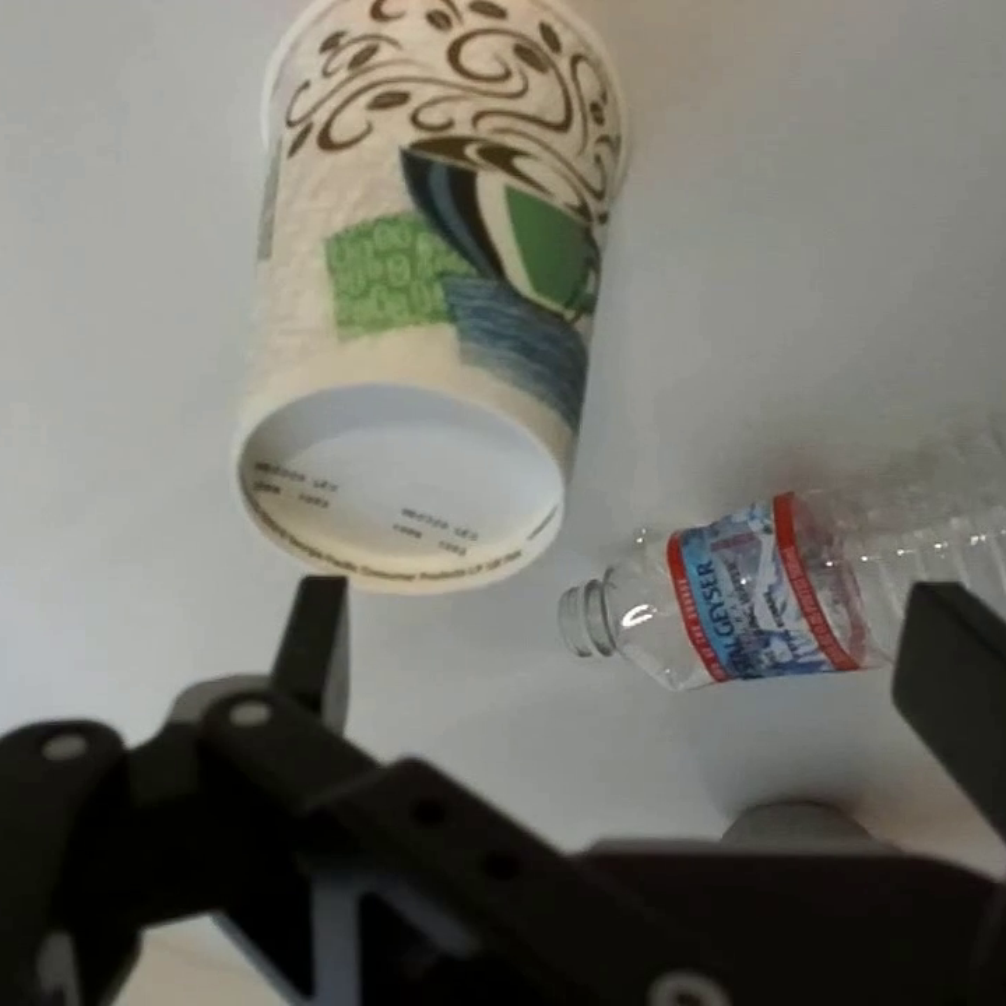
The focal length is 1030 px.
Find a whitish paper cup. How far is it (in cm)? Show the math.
Pixel: (442, 99)
Edges: (259, 278), (594, 307)
Size in the image = sqrt((594 - 259)^2 + (307 - 278)^2) = 336 px
Physical size ≈ 6.2 cm
Distance from the camera = focal length * physical size / size in the image = 1030 * 6.2 / 336 = 19.0 cm
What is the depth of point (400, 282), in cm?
16.7
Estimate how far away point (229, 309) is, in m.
0.298
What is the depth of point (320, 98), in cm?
20.6
